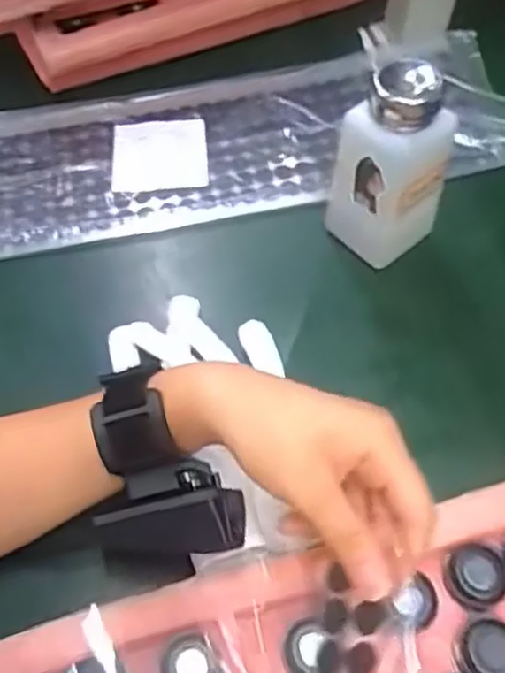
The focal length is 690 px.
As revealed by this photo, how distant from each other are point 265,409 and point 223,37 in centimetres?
40.1

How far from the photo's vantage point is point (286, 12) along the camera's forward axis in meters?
0.580

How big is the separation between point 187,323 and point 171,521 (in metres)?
0.139

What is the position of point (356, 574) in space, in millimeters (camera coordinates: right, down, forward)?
(41, 94, 282)

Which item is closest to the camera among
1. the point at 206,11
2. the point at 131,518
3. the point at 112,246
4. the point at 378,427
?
the point at 378,427

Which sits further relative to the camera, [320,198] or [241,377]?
[320,198]

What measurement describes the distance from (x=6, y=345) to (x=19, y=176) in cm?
14.1

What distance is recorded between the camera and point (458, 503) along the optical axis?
0.358 m

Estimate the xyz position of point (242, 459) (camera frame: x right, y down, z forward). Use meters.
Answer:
(-0.004, 0.051, 0.294)

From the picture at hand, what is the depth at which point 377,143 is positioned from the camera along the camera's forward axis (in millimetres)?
388

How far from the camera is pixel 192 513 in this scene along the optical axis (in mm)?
323

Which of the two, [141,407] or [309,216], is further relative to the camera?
[309,216]

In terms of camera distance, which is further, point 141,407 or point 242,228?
point 242,228

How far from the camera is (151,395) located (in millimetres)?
311

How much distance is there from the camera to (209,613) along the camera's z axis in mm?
333

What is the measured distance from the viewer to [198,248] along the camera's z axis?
0.476 m

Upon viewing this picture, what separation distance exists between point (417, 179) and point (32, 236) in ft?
0.845

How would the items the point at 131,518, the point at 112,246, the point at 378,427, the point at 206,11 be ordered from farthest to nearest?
1. the point at 206,11
2. the point at 112,246
3. the point at 131,518
4. the point at 378,427

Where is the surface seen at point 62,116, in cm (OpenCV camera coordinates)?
(-15.1, -17.5, 53.6)

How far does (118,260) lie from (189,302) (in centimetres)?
6.7

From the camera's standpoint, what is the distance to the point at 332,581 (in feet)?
0.978

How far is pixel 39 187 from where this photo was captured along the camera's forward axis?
19.50 inches

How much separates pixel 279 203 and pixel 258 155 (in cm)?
5.5
